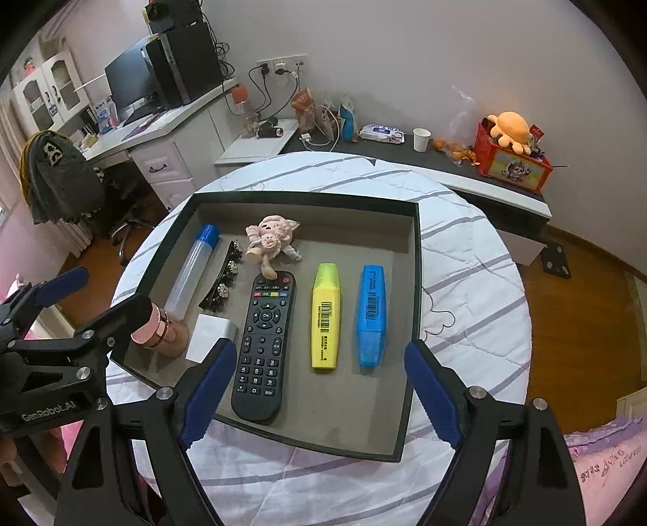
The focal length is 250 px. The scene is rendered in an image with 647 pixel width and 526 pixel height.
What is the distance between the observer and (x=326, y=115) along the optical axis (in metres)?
0.889

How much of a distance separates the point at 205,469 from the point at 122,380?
155 mm

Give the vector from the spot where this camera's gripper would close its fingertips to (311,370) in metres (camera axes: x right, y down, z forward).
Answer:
(-0.008, 0.048, 0.085)

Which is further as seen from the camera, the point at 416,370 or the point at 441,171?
the point at 441,171

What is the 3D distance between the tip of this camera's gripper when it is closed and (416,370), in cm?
5.2

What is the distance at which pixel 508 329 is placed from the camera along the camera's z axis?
0.674ft

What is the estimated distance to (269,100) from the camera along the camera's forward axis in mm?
969

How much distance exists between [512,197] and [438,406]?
1.021 meters

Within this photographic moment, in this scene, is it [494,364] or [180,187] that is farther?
[180,187]

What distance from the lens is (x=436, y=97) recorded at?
74.9cm

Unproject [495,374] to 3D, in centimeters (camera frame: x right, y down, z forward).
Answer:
(17.2, 9.5, 18.5)

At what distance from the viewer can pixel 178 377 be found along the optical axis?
0.219 meters

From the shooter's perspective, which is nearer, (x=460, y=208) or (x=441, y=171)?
(x=460, y=208)

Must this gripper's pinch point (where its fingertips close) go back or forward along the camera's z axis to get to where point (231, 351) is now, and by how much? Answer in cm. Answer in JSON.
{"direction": "back", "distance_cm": 2.2}

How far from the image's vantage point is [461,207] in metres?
0.296

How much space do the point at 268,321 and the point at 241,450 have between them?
0.129 metres

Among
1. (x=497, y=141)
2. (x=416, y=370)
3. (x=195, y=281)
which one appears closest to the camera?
(x=416, y=370)

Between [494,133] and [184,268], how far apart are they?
3.527ft

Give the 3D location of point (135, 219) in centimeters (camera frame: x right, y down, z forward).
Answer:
(-120.8, -38.2, 127.7)

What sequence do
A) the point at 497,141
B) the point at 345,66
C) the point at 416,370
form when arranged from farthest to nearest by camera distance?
the point at 345,66
the point at 497,141
the point at 416,370

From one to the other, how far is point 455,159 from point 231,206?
945 mm

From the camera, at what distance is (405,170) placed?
1.151 feet

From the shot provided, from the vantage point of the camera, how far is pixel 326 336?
21.6 centimetres

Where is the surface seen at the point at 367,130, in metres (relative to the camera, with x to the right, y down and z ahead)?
(0.210, -0.646, 0.945)

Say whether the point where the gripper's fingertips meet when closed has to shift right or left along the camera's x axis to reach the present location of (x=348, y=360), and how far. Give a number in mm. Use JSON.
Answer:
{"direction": "right", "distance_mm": 25}

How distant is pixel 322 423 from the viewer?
0.189 m

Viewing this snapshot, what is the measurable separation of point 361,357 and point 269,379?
80 mm
